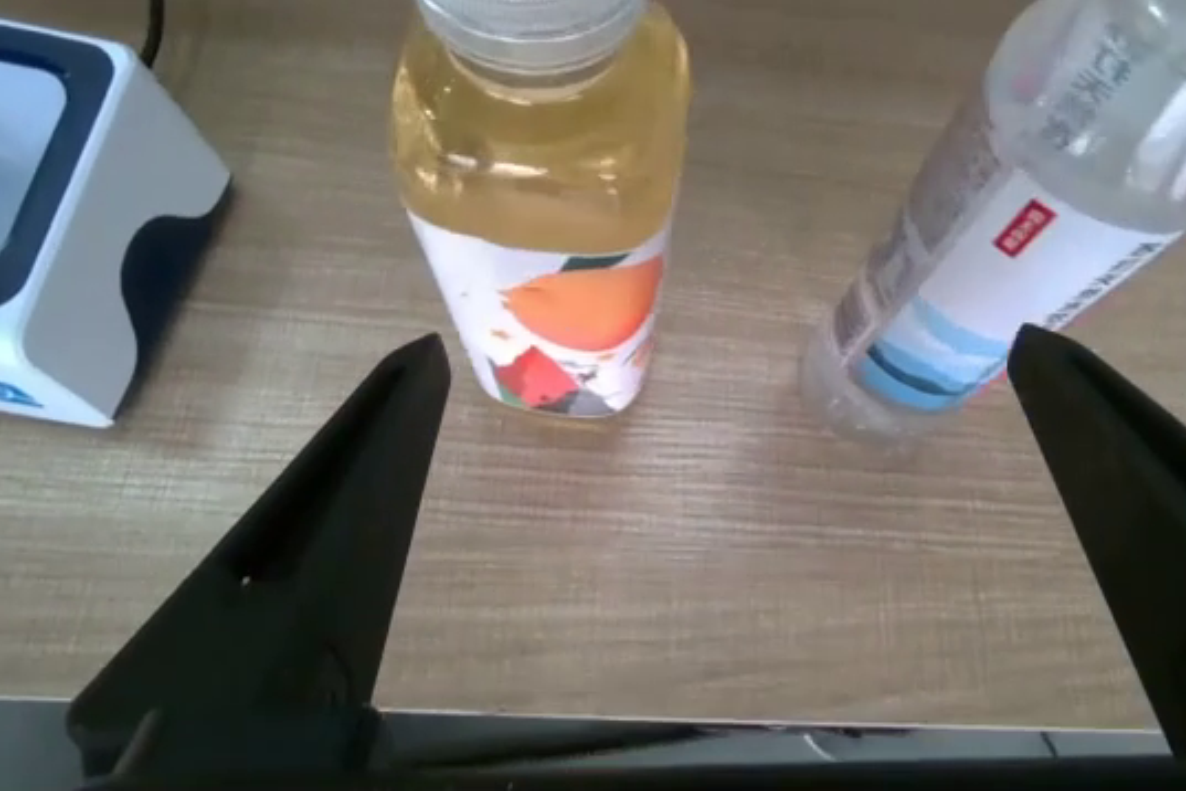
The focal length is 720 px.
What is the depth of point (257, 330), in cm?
26.8
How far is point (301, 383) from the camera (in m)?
0.26
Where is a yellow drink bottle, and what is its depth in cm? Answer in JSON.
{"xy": [544, 206], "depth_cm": 14.1}
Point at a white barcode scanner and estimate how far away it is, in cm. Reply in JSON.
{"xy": [54, 217], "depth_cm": 21.3}
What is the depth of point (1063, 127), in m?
0.14
